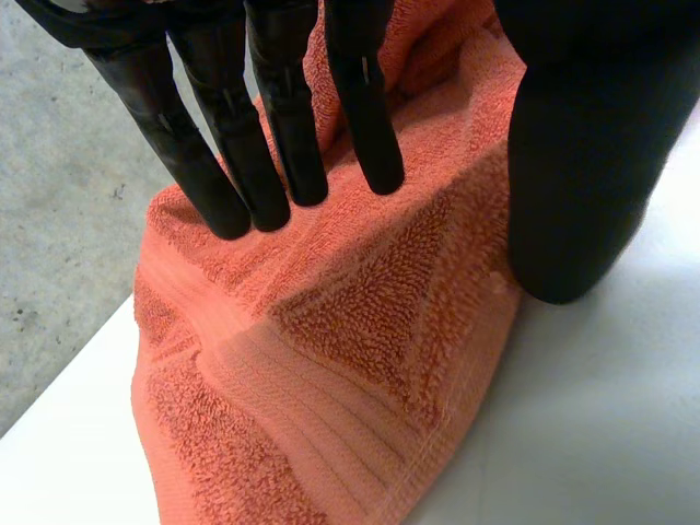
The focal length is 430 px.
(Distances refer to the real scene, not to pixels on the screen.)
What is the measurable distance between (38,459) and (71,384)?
4.00 inches

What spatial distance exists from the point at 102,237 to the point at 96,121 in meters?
0.178

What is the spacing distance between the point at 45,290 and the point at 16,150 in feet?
0.596

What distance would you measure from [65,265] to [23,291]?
0.055 meters

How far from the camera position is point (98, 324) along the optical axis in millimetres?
542

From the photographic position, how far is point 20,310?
0.485 m

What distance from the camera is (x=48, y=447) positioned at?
0.358 meters

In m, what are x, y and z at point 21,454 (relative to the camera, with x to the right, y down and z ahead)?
(-0.292, 0.167, 0.377)

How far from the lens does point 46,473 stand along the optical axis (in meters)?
0.328

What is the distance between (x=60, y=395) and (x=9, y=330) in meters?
0.111

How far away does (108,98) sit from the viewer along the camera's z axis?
637 millimetres

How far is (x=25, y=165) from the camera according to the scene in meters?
0.532

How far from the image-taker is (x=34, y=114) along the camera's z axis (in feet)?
1.825

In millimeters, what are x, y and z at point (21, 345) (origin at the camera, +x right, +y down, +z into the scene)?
(-369, 89, 477)

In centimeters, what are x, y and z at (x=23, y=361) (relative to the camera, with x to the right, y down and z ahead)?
(-36.5, 10.6, 47.4)

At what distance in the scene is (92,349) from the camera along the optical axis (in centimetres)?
49.5

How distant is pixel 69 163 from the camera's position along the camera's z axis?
0.572 meters

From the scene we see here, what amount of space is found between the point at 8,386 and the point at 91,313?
0.375 feet
